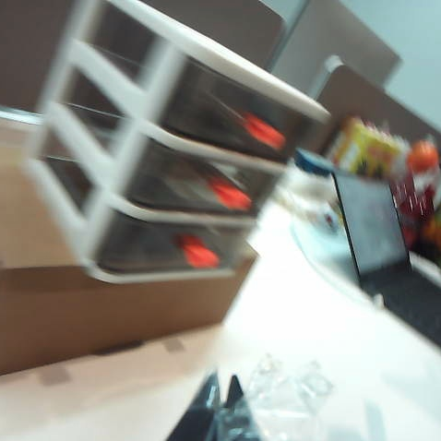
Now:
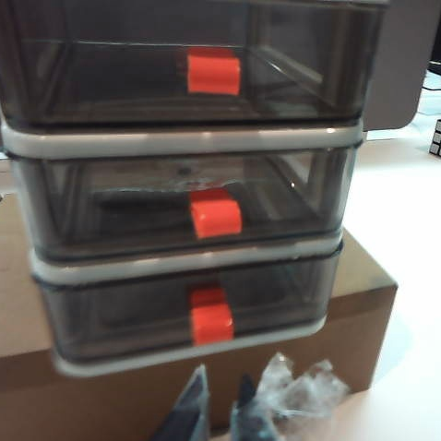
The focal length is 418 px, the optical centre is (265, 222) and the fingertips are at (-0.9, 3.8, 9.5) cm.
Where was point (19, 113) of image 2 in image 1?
[174, 124]
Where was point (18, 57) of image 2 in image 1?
[183, 93]
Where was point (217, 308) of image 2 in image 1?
[201, 249]
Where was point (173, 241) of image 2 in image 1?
[197, 206]
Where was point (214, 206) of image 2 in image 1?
[229, 190]
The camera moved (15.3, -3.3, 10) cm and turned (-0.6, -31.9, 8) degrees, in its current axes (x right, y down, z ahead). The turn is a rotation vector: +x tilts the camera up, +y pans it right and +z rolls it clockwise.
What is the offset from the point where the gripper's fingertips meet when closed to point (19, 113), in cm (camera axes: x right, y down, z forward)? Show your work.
Match in image 1: (174, 124)
Lens distortion: small
Corrected for the turn = (174, 124) rotated by (0.6, 31.9, -8) degrees = (399, 114)
Disparity in x = 399 − 19 = 380 px
Pixels from centre = 399 − 265 = 134 px
Depth = (focal length × move right − pixels from centre × move ahead) ÷ disparity = (418 × 15.3 − 134 × 10) ÷ 380 = (6395.4 − 1340) ÷ 380 = 5055.4 ÷ 380 = 13.3 cm
Right of the camera = (x − centre x) × depth ÷ focal length = (19 − 265) × 13.3 ÷ 418 = -7.8 cm
Down from the camera = (y − centre y) × depth ÷ focal length = (113 − 222) × 13.3 ÷ 418 = -3.5 cm
Offset = (right, down, depth) − fingertips = (-7.8, -3.5, 13.3) − (-0.9, 3.8, 9.5) = (-6.9, -7.3, 3.8) cm
Between the fingers? no
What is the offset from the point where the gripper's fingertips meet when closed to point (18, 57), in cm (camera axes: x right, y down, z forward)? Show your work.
Match in image 1: (183, 93)
Lens distortion: small
Corrected for the turn = (183, 93) rotated by (0.6, 31.9, -8) degrees = (404, 79)
Disparity in x = 404 − 18 = 386 px
Pixels from centre = 404 − 265 = 139 px
Depth = (focal length × move right − pixels from centre × move ahead) ÷ disparity = (418 × 15.3 − 139 × 10) ÷ 386 = (6395.4 − 1390) ÷ 386 = 5005.4 ÷ 386 = 13.0 cm
Right of the camera = (x − centre x) × depth ÷ focal length = (18 − 265) × 13.0 ÷ 418 = -7.7 cm
Down from the camera = (y − centre y) × depth ÷ focal length = (57 − 222) × 13.0 ÷ 418 = -5.1 cm
Offset = (right, down, depth) − fingertips = (-7.7, -5.1, 13.0) − (-0.9, 3.8, 9.5) = (-6.8, -8.9, 3.5) cm
Between the fingers? no
